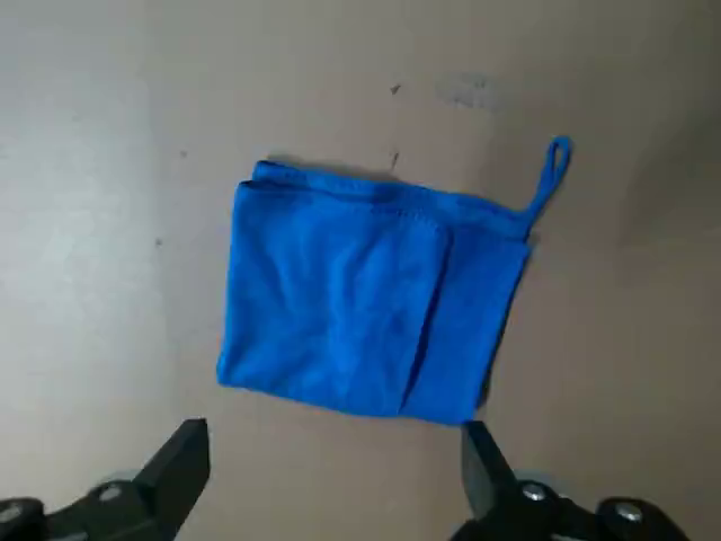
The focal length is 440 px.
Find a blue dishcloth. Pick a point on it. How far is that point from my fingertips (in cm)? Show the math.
Where the fingertips would meet: pixel (338, 425), depth ≈ 15.6 cm
Blue dishcloth: pixel (372, 287), depth ≈ 25.7 cm
Ahead = object depth - fingertip depth = 25.7 - 15.6 = 10.1 cm
Right of the fingertips ≈ 1.5 cm
Down from the fingertips ≈ -4.5 cm
Total distance = sqrt(ahead^2 + right^2 + down^2) = sqrt(10.1^2 + 1.5^2 + (-4.5)^2) = 11.2 cm
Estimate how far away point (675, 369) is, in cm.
28.5
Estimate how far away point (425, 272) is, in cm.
25.4
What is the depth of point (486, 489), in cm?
11.2
